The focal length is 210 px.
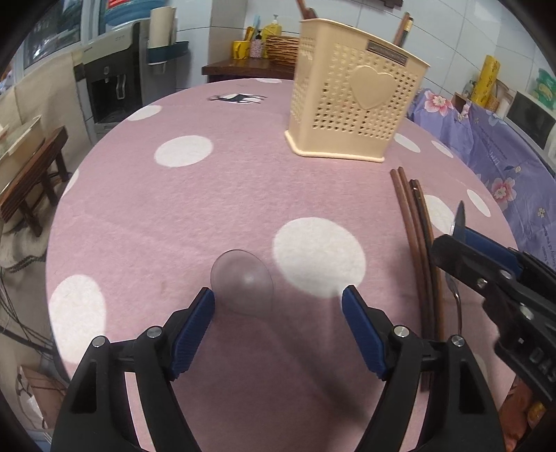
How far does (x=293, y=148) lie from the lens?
0.23 m

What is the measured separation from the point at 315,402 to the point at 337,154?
0.24 m

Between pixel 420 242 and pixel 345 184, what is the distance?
0.10m

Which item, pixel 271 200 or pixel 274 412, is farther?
pixel 271 200

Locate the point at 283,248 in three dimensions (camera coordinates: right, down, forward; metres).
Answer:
(0.003, 0.011, 0.151)

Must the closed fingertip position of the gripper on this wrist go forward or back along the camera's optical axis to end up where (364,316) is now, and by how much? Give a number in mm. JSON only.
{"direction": "back", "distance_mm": 46}

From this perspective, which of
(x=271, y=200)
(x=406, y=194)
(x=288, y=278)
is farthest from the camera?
(x=406, y=194)

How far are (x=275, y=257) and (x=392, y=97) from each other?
210 millimetres

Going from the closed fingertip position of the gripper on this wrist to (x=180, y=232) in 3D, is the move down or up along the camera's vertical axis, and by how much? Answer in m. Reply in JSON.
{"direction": "up", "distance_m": 0.035}

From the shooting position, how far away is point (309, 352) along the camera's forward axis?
0.11 metres

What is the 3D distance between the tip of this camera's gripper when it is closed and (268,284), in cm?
0.7

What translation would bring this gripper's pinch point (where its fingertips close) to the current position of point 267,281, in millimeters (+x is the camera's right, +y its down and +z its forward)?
(-7, -4, 3)

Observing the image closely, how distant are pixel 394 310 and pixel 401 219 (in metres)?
0.10

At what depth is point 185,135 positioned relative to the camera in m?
0.23

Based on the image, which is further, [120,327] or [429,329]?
[429,329]

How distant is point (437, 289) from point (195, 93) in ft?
1.65

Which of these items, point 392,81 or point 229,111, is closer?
point 392,81

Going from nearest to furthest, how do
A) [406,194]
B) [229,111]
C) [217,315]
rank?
[217,315] → [406,194] → [229,111]

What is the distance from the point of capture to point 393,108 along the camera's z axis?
18.7cm

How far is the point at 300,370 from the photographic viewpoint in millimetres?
102

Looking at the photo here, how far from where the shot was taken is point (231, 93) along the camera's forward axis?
35.6cm

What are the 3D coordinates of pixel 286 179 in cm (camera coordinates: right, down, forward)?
(0.7, -5.0, 19.7)

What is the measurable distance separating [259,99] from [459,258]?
0.39 metres

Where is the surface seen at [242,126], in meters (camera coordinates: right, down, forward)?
(-0.050, -0.146, 0.261)

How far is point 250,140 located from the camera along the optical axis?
236mm

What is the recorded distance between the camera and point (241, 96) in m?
0.34

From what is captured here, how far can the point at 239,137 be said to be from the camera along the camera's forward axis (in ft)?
0.79
